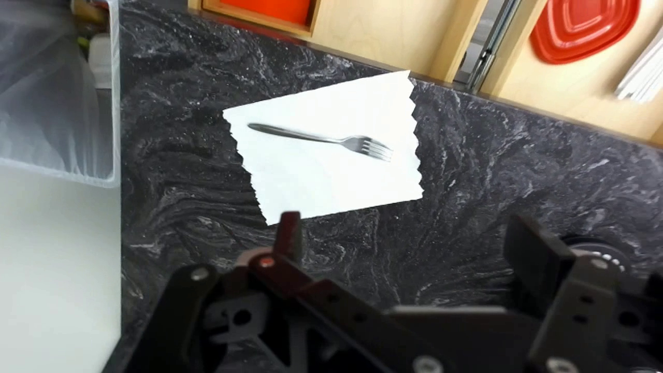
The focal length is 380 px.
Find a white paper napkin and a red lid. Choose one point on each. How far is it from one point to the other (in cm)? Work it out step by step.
White paper napkin: pixel (321, 179), depth ≈ 55.7 cm
Red lid: pixel (585, 23), depth ≈ 58.9 cm
Difference in the image plane ≈ 47.4 cm
Depth difference = 58.9 − 55.7 = 3.2 cm
Total distance = √(difference in the image plane² + depth difference²) = √(47.4² + 3.2²) = 47.5 cm
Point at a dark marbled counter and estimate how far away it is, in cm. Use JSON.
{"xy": [182, 207], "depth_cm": 57.9}
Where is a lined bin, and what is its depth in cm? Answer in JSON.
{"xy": [57, 103], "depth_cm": 78.8}
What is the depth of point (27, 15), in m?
0.836
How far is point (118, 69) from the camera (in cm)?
47.9
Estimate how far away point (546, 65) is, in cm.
62.9
